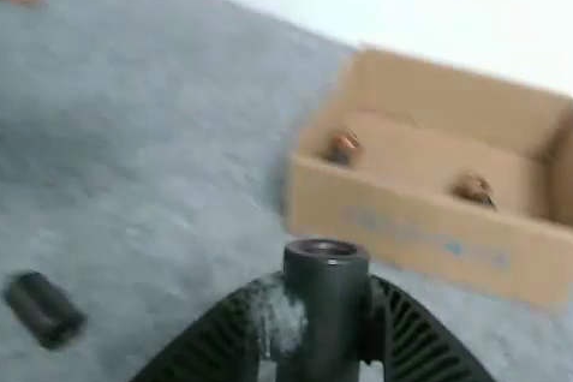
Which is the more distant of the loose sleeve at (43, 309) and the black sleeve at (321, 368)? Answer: loose sleeve
